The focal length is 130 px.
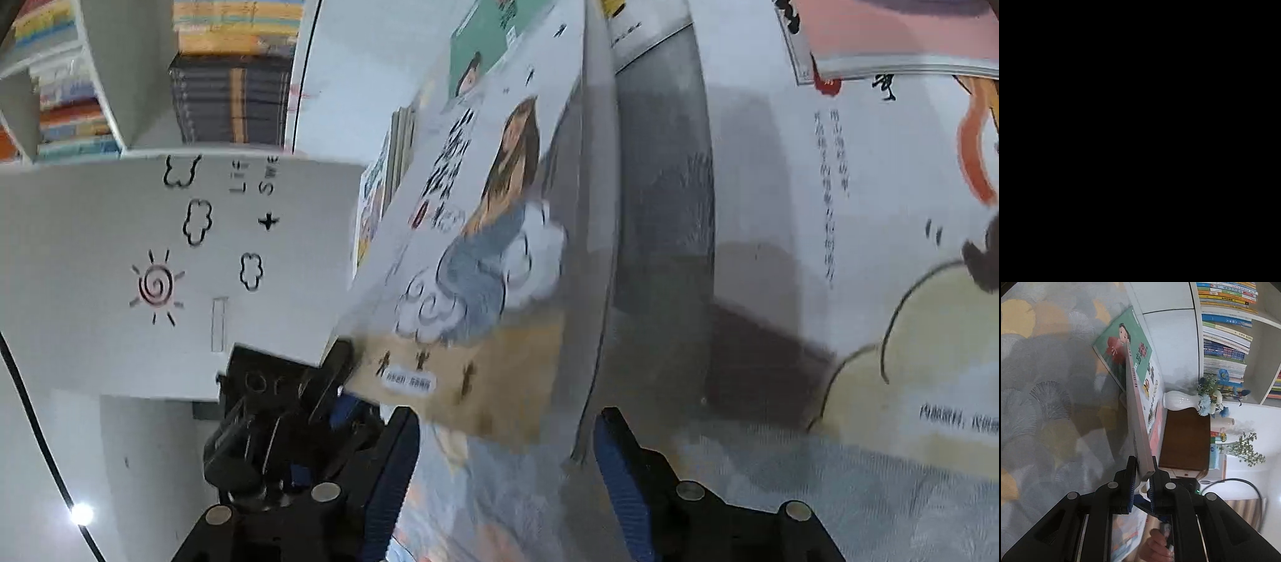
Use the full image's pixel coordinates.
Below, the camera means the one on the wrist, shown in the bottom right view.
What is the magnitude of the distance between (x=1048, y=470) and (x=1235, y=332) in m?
0.630

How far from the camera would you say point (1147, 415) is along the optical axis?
33.7 centimetres

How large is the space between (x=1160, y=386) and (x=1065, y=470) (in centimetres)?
48.8

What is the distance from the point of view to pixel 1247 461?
790mm

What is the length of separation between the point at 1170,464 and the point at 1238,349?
23.95 inches

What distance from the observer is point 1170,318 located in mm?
329

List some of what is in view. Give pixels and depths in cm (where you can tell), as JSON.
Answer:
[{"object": "brown wooden cabinet", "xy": [1187, 439], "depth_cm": 61.8}, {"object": "green-covered book", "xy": [1124, 349]}, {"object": "held book", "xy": [1137, 419]}]

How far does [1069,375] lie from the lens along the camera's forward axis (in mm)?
128

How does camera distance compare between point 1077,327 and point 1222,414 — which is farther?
point 1222,414

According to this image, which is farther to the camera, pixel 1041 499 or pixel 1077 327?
pixel 1077 327

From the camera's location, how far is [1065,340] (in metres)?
0.112

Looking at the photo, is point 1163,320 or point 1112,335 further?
point 1163,320

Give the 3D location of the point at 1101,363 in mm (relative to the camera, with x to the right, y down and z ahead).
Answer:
(-60, -88, 179)

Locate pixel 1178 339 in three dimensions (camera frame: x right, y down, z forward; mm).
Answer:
(135, -301, 402)

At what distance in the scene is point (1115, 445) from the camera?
0.750 ft

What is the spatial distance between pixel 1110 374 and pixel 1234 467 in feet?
5.932

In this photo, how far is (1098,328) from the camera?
15.8cm

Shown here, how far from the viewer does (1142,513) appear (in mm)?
399
